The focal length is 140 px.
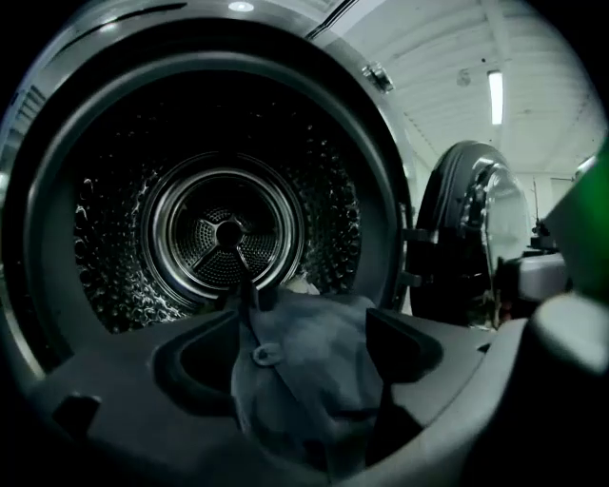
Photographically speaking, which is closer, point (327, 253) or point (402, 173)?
point (402, 173)

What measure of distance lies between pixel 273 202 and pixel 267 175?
0.341 ft

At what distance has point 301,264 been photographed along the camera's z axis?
0.582 metres

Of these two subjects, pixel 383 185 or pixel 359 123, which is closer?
pixel 359 123

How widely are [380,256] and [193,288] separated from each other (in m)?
0.566

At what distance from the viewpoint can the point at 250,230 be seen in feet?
1.706

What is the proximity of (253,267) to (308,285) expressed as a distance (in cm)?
25.5

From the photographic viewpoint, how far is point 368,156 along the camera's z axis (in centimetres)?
14.6

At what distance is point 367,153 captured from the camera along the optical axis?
5.68 inches

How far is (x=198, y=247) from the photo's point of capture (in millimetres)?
430

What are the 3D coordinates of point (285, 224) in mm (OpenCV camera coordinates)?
(-78, -71, 572)

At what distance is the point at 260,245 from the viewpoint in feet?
1.788

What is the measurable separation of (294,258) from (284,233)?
0.109 meters

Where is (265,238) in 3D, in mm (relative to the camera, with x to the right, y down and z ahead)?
(-158, -16, 550)

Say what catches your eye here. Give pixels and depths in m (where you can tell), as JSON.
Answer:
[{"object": "steel drum", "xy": [224, 234], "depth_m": 0.470}, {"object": "buttoned garment", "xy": [305, 366]}]

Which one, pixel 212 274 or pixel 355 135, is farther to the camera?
pixel 212 274

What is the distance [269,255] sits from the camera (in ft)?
1.853

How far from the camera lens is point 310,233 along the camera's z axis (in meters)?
0.570
